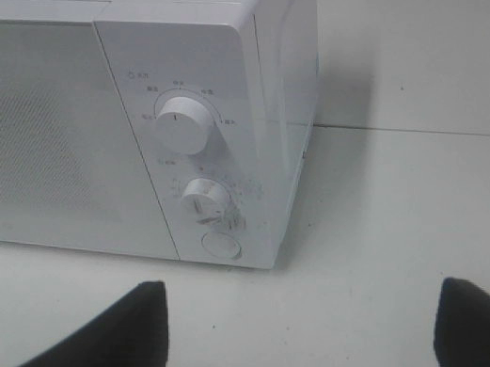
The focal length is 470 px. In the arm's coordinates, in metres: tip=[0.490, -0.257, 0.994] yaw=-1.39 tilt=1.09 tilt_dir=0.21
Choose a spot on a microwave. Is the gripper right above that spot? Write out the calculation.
Microwave: pixel (235, 96)
Going straight down, the gripper lands: below the picture
Error right in the picture ~ -0.043 m
Error up in the picture ~ 0.196 m
Picture right, in the arm's axes = (cos(yaw), sin(yaw)) = (cos(-1.39), sin(-1.39)) = (0.180, -0.984)
Picture up, in the arm's axes = (-sin(yaw), cos(yaw)) = (0.984, 0.180)
Move = error right * picture right + error up * picture up = -0.043 * (0.180, -0.984) + 0.196 * (0.984, 0.180) = (0.185, 0.078) m
New position = tip + move = (0.490, -0.257) + (0.185, 0.078) = (0.675, -0.179) m
Distance to move = sqrt(0.185**2 + 0.078**2) = 0.201 m
Lined up (within 0.02 m)? 0.201 >= 0.02, so no
